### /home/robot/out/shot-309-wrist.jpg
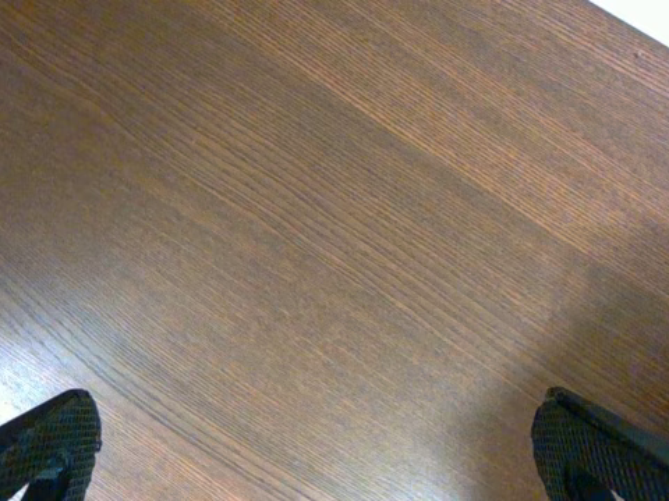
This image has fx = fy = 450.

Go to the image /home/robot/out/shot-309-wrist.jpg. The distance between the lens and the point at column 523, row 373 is 31.9 centimeters.
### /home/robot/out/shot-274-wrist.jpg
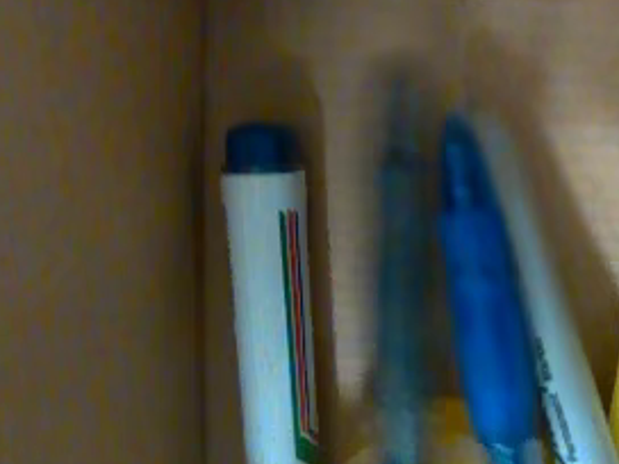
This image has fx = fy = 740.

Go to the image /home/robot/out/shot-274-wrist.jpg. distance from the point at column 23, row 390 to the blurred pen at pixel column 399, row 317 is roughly 7.0 centimeters
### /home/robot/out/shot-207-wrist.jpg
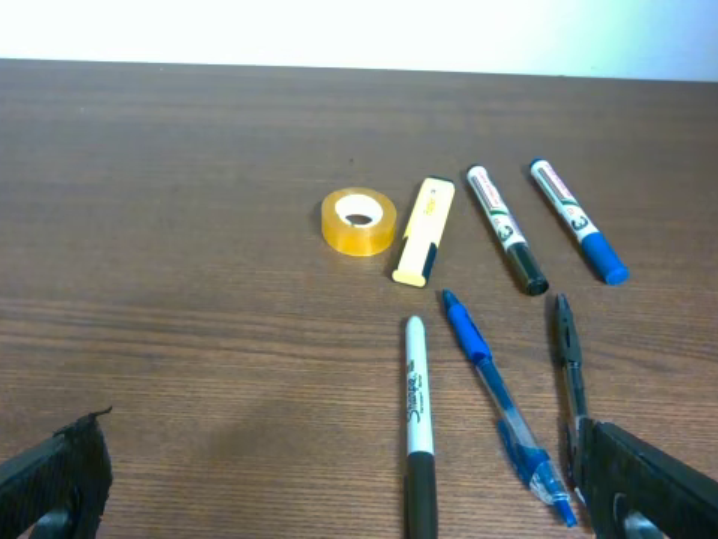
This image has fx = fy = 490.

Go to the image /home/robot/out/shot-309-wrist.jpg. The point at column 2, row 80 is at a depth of 33.7 centimeters.
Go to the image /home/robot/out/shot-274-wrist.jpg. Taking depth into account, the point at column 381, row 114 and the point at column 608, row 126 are 4.4 centimeters apart.
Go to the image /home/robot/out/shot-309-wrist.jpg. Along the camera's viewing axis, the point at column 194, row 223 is 32.9 centimeters out.
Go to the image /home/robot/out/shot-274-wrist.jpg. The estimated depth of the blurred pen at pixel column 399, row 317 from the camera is 14.5 centimeters.
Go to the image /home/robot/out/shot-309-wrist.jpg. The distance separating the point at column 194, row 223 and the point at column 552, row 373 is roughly 27.7 centimeters.
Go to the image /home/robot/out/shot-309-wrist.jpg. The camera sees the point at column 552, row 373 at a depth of 31.8 centimeters.
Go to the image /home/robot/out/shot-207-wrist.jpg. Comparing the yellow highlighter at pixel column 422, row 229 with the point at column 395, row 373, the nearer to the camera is the point at column 395, row 373.
